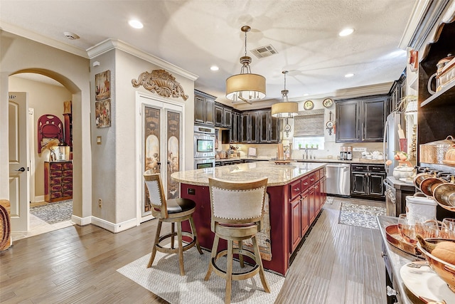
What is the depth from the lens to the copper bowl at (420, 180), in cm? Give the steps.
Opposite edges: (416, 189), (431, 174)
Real size across the view ≈ 10.0 cm
Apparent size = √((431 - 416)² + (189 - 174)²) = 21 px
Focal length ≈ 210 px
Depth = focal length · real size / apparent size = 210 · 10.0 / 21 = 100.0 cm
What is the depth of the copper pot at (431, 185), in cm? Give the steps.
Opposite edges: (424, 194), (441, 178)
Real size across the view ≈ 10.1 cm
Apparent size = √((441 - 424)² + (194 - 178)²) = 23 px
Depth = focal length · real size / apparent size = 210 · 10.1 / 23 = 92.2 cm
